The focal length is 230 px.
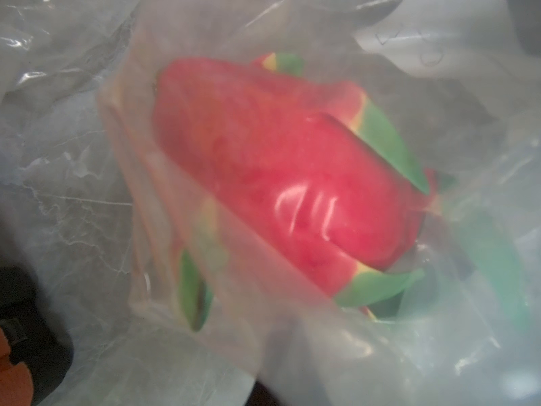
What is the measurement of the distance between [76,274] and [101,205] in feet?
0.17

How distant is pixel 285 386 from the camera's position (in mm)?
80

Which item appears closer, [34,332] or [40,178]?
[34,332]

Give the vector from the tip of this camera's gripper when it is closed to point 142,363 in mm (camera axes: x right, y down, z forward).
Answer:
(-97, 57, 74)

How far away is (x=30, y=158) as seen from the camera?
194 mm

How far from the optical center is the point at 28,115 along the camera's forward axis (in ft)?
0.65

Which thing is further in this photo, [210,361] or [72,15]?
[72,15]

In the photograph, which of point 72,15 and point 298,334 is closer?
point 298,334

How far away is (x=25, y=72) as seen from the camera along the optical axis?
199mm

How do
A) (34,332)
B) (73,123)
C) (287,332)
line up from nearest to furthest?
(287,332) < (34,332) < (73,123)

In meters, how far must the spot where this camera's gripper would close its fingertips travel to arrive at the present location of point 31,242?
0.21

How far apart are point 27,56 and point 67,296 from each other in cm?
18.5

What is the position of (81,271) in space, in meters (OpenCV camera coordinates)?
(-0.141, 0.048, 0.181)

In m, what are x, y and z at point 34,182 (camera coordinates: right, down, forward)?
(-0.186, -0.015, 0.193)

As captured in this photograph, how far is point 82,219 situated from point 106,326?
77 mm

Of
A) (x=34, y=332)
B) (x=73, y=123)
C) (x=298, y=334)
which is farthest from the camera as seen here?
(x=73, y=123)

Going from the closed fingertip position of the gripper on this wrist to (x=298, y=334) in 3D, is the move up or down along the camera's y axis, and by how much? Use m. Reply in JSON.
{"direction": "down", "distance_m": 0.031}

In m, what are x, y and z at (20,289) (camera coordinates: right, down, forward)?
(-0.177, 0.057, 0.174)

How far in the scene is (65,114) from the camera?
191 mm

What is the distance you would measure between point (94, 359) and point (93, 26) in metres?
0.24

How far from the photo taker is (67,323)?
0.18 meters

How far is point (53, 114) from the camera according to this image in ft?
0.63

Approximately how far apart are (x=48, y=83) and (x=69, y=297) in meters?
0.16

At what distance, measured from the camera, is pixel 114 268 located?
0.18 m

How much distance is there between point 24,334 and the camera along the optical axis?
6.36 inches
